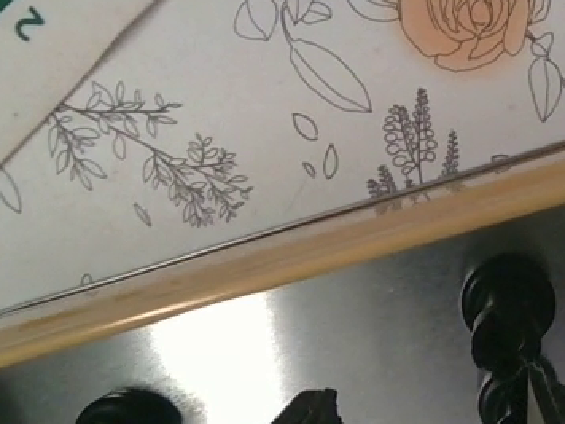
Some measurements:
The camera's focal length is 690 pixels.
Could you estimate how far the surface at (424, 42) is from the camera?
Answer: 12.9 centimeters.
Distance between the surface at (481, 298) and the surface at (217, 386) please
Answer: 6.0 centimeters.
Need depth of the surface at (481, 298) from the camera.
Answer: 12.1 centimeters.
